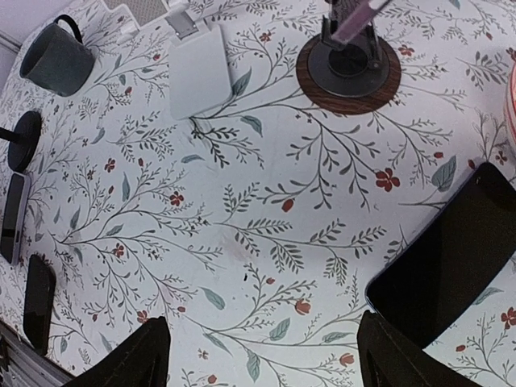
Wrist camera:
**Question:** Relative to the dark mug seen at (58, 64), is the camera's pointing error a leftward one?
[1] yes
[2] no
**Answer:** 2

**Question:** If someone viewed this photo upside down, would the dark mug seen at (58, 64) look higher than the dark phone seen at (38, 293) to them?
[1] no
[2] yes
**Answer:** 1

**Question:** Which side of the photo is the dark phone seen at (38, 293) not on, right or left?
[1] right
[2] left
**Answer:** 1

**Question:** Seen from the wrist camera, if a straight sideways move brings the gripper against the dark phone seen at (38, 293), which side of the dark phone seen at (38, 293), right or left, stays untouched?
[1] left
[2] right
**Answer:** 1

